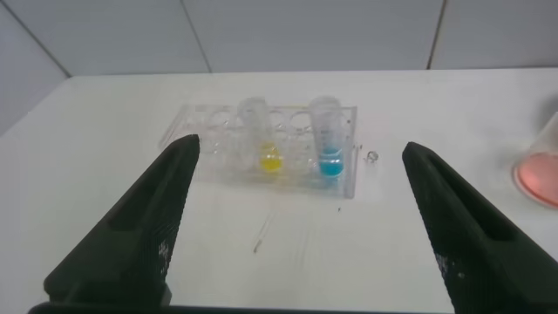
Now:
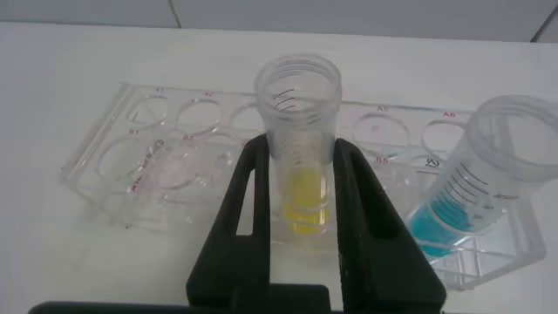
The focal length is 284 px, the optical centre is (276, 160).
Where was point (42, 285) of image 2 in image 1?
hidden
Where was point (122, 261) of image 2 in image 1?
hidden
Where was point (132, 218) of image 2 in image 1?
hidden
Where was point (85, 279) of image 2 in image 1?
hidden
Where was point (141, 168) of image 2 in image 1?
hidden
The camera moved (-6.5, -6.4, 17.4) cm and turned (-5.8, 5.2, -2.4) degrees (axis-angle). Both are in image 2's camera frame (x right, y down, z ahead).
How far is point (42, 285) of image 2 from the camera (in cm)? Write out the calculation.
Same point in image 1: hidden, so can't triangulate
Depth ~ 19.7 cm
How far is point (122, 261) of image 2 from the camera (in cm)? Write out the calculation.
Same point in image 1: hidden, so can't triangulate
Depth ~ 20.1 cm
